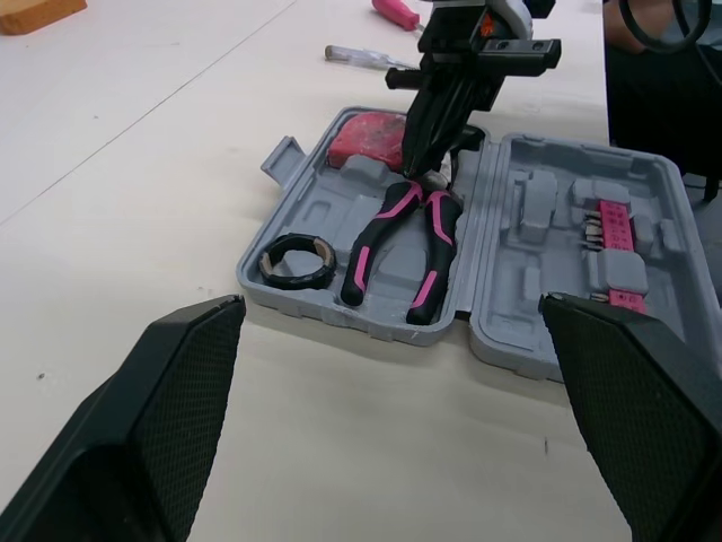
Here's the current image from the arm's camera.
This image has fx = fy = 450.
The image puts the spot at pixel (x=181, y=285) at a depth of 0.26 m.
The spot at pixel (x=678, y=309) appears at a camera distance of 0.23 m.
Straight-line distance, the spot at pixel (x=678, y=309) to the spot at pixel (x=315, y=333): 0.19 m.
